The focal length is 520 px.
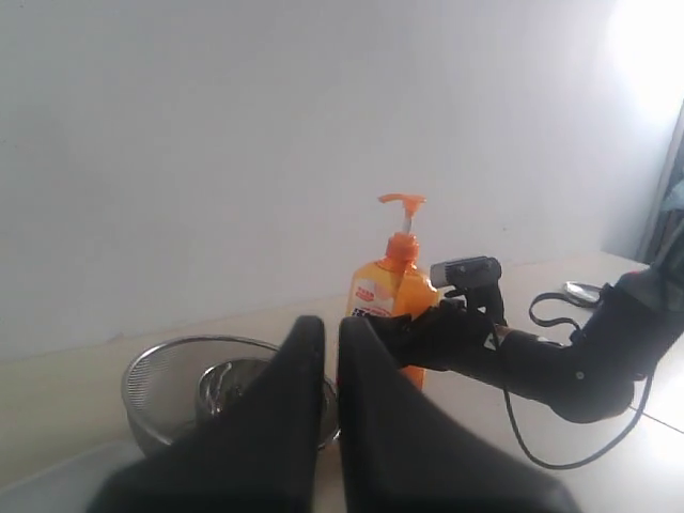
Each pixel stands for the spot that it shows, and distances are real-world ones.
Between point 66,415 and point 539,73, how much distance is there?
122.6 centimetres

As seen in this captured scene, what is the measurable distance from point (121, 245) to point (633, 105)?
1742 mm

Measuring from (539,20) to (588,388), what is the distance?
1.048 meters

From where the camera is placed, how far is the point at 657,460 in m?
0.680

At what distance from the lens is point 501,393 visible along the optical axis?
2.577 ft

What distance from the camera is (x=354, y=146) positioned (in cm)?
94.6

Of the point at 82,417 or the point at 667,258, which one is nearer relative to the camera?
the point at 667,258

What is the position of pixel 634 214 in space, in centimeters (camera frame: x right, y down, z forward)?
(120.2, -7.3, 216.8)

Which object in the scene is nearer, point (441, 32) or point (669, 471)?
point (669, 471)

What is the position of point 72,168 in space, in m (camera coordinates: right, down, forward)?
(-0.319, -0.076, 0.632)

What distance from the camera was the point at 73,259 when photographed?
26.32 inches

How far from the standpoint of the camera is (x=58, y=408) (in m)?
0.576

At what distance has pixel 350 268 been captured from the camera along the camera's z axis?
1049 millimetres

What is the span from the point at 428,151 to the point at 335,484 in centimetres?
73.1

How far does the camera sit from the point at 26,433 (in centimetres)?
53.0

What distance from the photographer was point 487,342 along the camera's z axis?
1.600ft

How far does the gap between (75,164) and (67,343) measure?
0.789ft

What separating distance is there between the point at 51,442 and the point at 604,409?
0.508 m

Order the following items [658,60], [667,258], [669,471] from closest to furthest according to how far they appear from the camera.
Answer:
[667,258]
[669,471]
[658,60]

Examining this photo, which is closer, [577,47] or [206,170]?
[206,170]

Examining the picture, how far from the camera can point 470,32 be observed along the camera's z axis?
1.070m

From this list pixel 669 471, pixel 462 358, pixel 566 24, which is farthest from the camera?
pixel 566 24

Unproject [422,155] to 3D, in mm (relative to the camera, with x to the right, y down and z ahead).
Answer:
(172, -159, 1092)
